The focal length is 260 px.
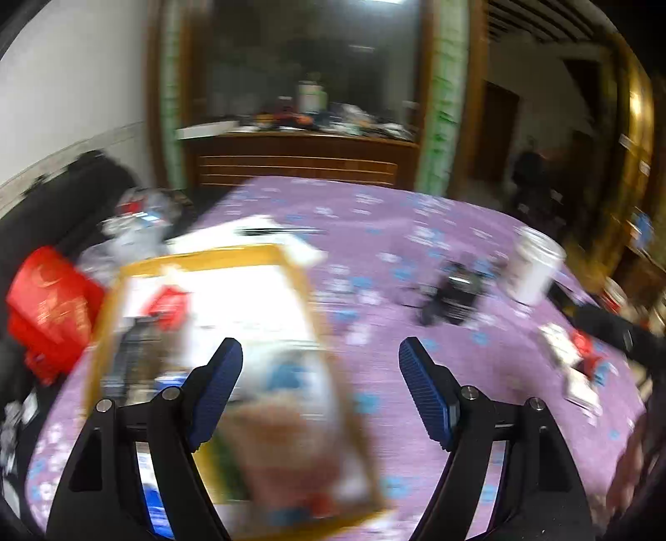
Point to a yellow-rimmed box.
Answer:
(300, 274)

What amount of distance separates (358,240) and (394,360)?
242 millimetres

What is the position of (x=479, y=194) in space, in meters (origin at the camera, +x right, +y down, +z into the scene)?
(2.492, -1.214, 3.310)

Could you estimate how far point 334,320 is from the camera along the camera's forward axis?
292 mm

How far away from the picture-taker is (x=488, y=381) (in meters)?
0.222

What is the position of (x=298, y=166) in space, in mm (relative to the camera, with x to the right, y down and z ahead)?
(-101, -496, 1127)

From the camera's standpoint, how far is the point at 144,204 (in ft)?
2.859

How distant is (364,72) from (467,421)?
1.387 m

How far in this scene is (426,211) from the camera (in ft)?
1.905

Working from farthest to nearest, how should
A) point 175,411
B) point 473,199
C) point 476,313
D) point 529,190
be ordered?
point 473,199 > point 529,190 > point 476,313 > point 175,411

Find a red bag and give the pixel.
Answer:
[45, 308]

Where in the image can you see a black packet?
[133,354]

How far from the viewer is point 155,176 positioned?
4.048 feet

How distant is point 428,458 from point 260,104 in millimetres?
1499

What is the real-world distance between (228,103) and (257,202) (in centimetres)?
105.5

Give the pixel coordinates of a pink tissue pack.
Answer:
(287, 449)

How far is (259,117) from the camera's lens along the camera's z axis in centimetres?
115.5

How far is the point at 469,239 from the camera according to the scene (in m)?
0.491

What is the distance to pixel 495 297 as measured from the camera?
33.6 centimetres

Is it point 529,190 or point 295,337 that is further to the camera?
point 529,190

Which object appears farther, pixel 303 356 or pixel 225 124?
pixel 225 124
